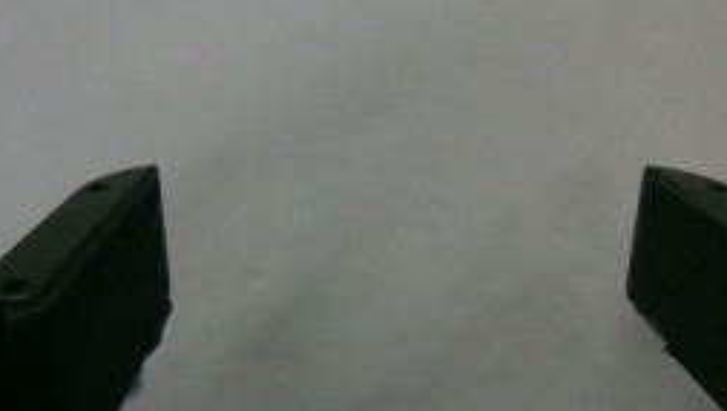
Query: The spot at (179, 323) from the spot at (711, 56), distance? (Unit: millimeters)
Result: about 131 mm
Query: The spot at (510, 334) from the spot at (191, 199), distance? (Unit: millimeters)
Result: about 73 mm
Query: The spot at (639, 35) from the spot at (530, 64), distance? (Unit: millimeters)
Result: about 27 mm
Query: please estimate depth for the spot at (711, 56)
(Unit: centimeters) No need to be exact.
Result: about 14 cm
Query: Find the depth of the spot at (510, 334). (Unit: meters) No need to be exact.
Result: about 0.12 m
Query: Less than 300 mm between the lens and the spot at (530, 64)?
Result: yes
